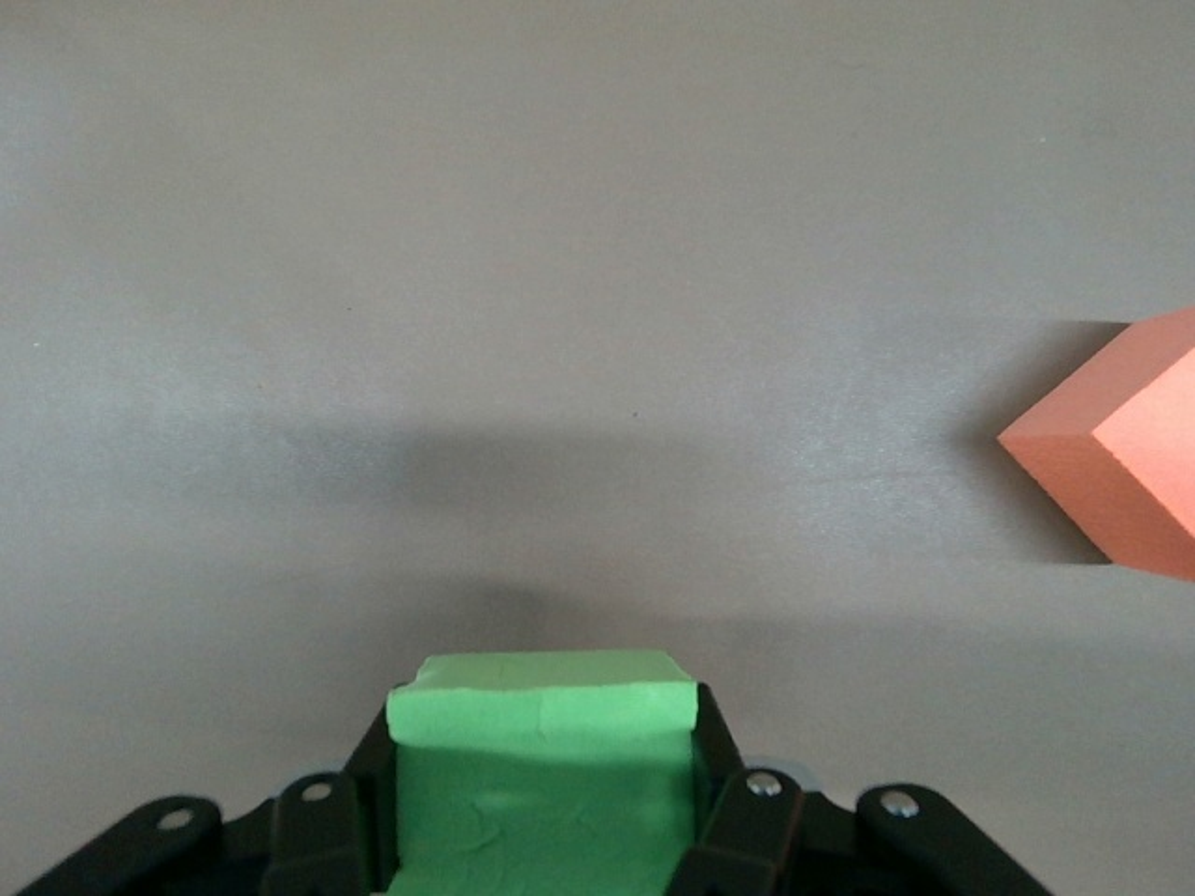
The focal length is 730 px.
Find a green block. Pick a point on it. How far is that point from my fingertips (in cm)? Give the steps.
Where the fingertips would meet: pixel (554, 713), depth: about 16.4 cm
Green block: pixel (546, 764), depth: about 12.9 cm
Ahead = object depth - fingertip depth = 12.9 - 16.4 = -3.5 cm
Right of the fingertips: about 0.1 cm
Down from the fingertips: about -0.3 cm
Straight-line distance = sqrt(ahead^2 + right^2 + down^2) = sqrt((-3.5)^2 + 0.1^2 + (-0.3)^2) = 3.5 cm
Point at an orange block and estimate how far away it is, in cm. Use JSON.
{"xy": [1106, 443], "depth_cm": 19.5}
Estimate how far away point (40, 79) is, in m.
0.296
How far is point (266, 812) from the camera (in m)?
0.114
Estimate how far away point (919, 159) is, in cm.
25.7
